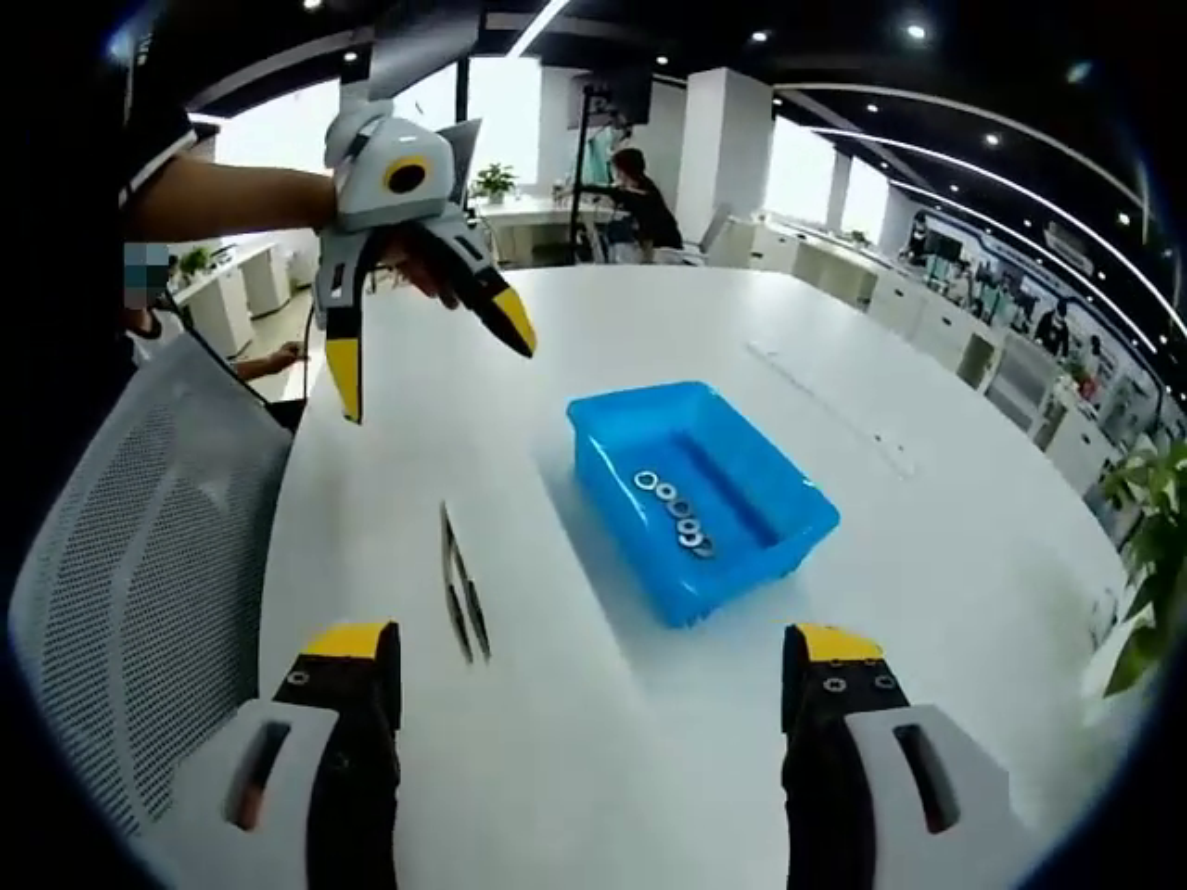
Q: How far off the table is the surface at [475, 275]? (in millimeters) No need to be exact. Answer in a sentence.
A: Its height is 142 mm.
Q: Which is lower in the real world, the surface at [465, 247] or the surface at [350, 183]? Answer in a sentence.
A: The surface at [465, 247] is lower.
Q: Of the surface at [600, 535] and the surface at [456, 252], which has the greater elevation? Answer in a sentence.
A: It's the surface at [456, 252].
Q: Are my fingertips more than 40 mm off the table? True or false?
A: True.
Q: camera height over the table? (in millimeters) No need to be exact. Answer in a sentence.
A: It's 205 mm up.
